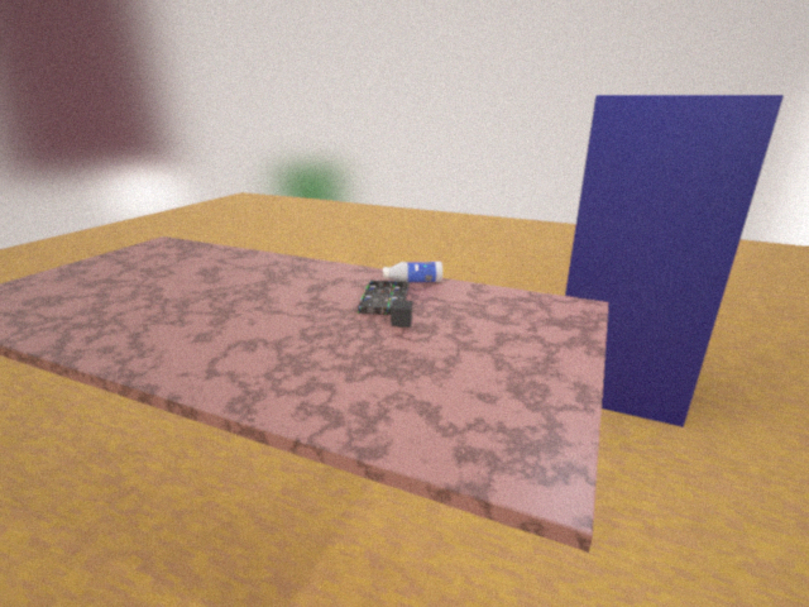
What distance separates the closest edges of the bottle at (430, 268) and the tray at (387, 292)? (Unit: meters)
0.014
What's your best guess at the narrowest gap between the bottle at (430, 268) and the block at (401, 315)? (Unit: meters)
0.196
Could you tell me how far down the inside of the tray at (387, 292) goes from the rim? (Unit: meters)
0.016
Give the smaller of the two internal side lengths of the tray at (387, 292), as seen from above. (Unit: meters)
0.096
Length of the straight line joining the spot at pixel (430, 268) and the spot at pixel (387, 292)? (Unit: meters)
0.133
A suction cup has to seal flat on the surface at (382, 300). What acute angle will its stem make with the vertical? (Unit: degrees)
5
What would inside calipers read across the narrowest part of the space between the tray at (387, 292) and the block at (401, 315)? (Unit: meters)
0.016
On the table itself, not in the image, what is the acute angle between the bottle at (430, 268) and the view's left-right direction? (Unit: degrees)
5
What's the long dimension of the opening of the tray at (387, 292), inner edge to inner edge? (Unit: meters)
0.162
